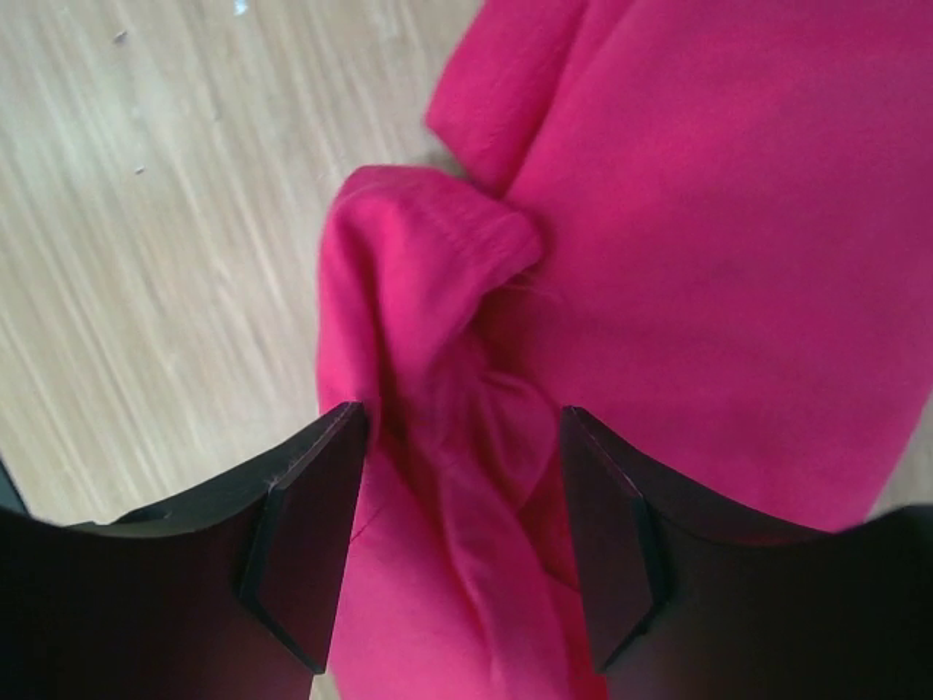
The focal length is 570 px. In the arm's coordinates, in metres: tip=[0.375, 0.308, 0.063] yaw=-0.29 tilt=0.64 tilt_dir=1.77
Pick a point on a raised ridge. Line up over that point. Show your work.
Raised ridge: pixel (423, 248)
Spot straight below the gripper: (470, 403)
Gap right in the picture ≈ -0.010 m
Gap up in the picture ≈ 0.044 m
Picture right, in the arm's axes = (cos(yaw), sin(yaw)) = (cos(-0.29), sin(-0.29)) = (0.958, -0.286)
Picture up, in the arm's axes = (-sin(yaw), cos(yaw)) = (0.286, 0.958)
Move = gap right * picture right + gap up * picture up = -0.010 * (0.958, -0.286) + 0.044 * (0.286, 0.958) = (0.003, 0.045) m
Goal = tip + move = (0.375, 0.308) + (0.003, 0.045) = (0.378, 0.353) m
Length of the move = sqrt(0.003^2 + 0.045^2) = 0.045 m
Lined up to begin with (within 0.02 m)? 0.045 >= 0.02, so no
